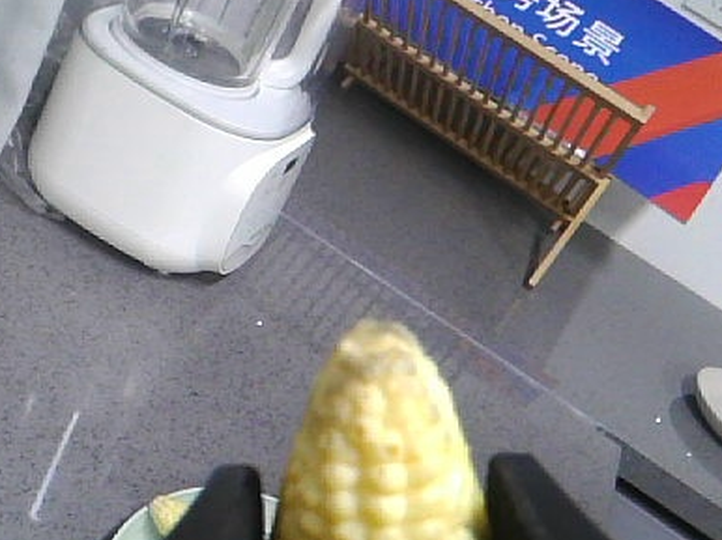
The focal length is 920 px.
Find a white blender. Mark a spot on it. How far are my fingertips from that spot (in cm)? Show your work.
Where the fingertips would meet: pixel (371, 521), depth ≈ 12.0 cm
White blender: pixel (174, 133), depth ≈ 74.1 cm
Forward = object depth - fingertip depth = 74.1 - 12.0 = 62.1 cm
Right of the fingertips ≈ -15.7 cm
Down from the fingertips ≈ -15.7 cm
Distance = √(forward² + right² + down²) = √(62.1² + (-15.7)² + (-15.7)²) = 65.9 cm
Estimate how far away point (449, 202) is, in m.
1.317
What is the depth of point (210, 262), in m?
0.812
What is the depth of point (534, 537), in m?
0.094
